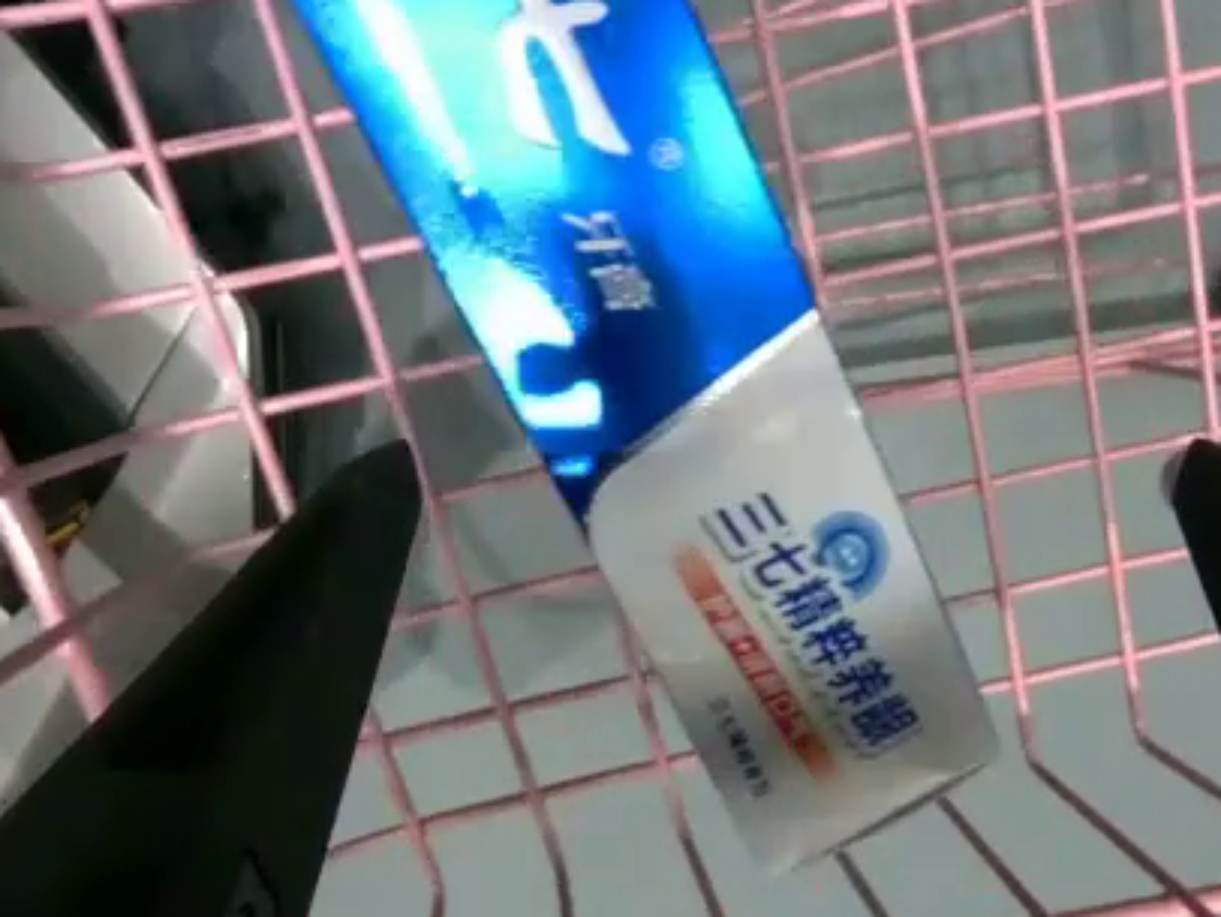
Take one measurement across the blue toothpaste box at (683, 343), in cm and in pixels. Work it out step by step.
True size ≈ 4.5 cm
Opposite edges: (526, 427), (805, 278)
Size in pixels = √((805 - 526)² + (427 - 278)²) = 316 px
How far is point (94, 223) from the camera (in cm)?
51.5
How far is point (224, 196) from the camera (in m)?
0.641
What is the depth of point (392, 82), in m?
0.124
